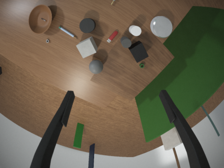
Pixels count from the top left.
the cube at (87,47) left/right of gripper = left
forward gripper travel left to the cylinder at (125,42) (cm) = 24.7
gripper advance needed to reach the USB stick at (112,36) (cm) = 28.7
the cylinder at (125,42) L/R of the jaws = right
the ball at (95,66) separation from fingertips (cm) = 26.3
